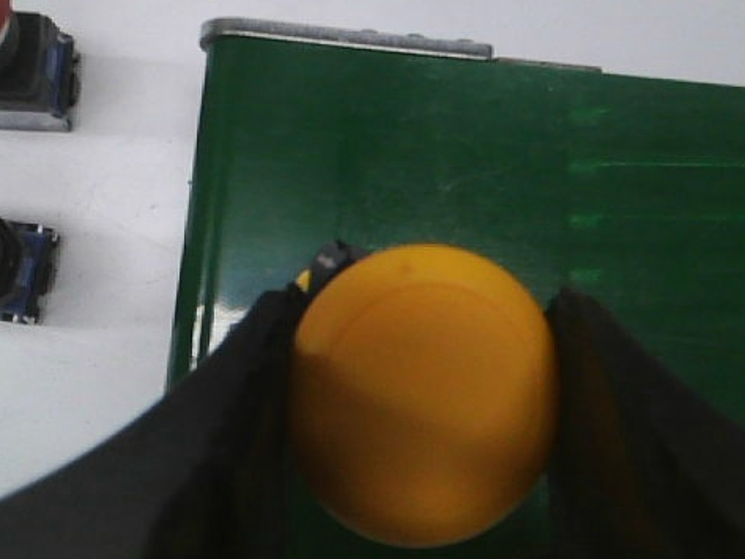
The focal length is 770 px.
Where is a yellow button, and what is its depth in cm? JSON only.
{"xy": [426, 366], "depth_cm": 11.0}
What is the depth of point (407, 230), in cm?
20.4
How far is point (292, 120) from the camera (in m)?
0.21
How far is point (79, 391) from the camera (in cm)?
24.7
